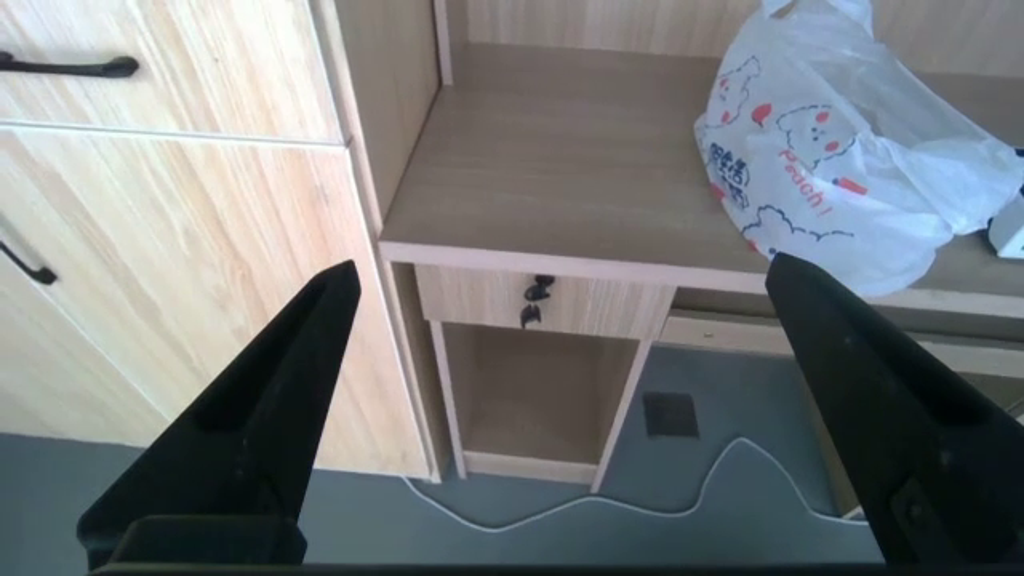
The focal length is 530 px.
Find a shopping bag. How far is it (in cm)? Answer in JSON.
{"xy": [832, 144], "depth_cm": 44.2}
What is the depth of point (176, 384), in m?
0.840
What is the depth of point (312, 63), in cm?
39.3
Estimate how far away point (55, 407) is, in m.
0.979
